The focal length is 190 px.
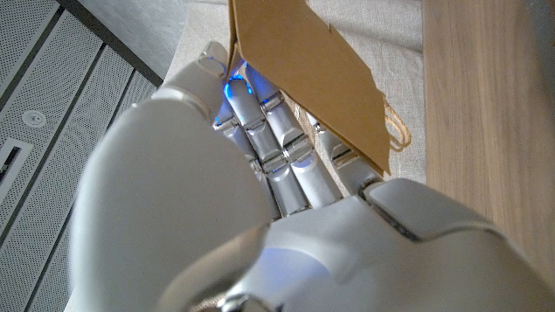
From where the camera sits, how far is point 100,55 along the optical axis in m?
1.12

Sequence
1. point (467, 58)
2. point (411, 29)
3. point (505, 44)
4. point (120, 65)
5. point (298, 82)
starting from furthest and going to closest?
point (120, 65) > point (411, 29) > point (467, 58) > point (505, 44) > point (298, 82)

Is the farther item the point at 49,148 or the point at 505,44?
the point at 49,148

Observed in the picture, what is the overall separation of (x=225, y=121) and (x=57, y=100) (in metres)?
1.38

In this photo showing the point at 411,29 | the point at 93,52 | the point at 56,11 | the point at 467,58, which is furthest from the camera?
the point at 93,52

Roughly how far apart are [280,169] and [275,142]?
0.01m

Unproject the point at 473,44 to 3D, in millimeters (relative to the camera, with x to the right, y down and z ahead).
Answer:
(311, -163, 320)

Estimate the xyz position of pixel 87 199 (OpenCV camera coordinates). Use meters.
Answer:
(-0.044, 0.009, 0.044)

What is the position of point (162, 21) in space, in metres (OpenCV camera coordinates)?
(-0.611, -0.653, 1.030)

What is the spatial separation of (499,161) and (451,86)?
0.591 feet

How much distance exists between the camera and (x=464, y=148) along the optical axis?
1.019 feet

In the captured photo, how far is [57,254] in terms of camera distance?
1.00m

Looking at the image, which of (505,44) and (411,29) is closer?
(505,44)

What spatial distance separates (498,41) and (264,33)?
0.36m

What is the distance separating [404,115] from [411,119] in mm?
17

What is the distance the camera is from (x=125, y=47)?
4.065 feet

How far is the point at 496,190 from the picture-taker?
0.799ft

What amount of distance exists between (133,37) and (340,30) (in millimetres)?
1235

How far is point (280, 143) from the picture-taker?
111 mm

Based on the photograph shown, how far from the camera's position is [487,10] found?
299mm

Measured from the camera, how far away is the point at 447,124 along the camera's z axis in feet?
1.19

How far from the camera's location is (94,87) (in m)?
1.10

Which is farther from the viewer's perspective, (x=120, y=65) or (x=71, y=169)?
(x=120, y=65)
